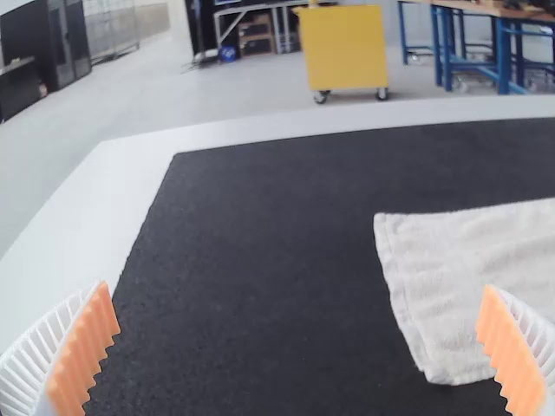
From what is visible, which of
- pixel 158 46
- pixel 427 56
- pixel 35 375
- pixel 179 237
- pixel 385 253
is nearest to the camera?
pixel 35 375

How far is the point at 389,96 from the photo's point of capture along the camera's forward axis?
4251mm

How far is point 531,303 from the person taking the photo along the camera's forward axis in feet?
1.27

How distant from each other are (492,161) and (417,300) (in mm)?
371

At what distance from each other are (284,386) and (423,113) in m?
0.76

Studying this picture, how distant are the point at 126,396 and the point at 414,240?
342 mm

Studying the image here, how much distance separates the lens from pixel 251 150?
0.83 meters

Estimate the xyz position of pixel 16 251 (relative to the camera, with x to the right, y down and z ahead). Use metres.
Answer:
(-0.422, 0.052, 0.593)

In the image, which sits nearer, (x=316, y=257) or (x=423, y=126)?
(x=316, y=257)

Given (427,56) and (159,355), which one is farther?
(427,56)

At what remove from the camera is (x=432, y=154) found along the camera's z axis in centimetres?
73.9

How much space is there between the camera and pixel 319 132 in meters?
0.89

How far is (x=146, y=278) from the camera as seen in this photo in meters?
0.50

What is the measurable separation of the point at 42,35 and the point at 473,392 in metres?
5.72

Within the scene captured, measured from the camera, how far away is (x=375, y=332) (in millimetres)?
394

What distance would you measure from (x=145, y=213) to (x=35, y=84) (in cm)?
549.5

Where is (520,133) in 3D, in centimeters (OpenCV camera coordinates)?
(41.5, -15.5, 79.7)

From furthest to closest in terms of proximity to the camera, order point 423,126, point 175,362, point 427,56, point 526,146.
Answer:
point 427,56 → point 423,126 → point 526,146 → point 175,362

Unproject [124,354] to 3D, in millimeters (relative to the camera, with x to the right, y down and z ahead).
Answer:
(-158, 125, 392)

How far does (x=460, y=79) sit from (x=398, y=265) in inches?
182.62

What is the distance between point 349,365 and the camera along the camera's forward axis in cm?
36.3

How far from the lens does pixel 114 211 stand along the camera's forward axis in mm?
676

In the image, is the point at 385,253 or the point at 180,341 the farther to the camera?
the point at 385,253
